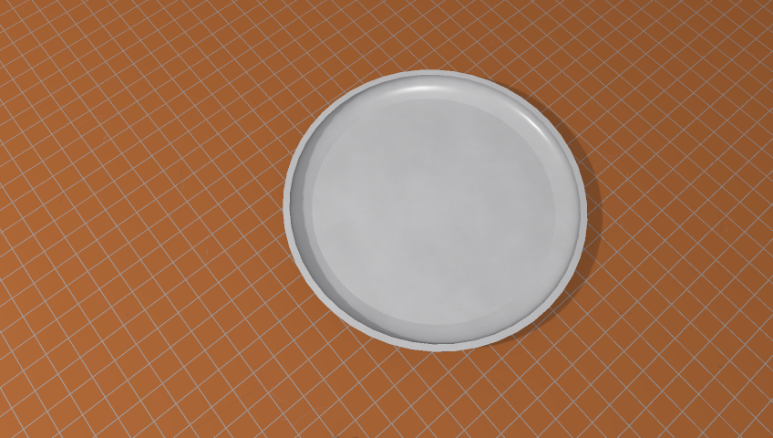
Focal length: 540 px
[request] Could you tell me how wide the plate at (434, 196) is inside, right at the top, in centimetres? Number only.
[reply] 19
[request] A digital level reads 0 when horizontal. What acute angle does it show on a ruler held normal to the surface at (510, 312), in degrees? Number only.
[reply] 67
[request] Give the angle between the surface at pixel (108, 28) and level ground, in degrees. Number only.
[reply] 0
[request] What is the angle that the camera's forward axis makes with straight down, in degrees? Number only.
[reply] 21
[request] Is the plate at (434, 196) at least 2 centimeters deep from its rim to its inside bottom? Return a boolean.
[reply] false
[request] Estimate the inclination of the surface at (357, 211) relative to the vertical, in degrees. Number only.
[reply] 90
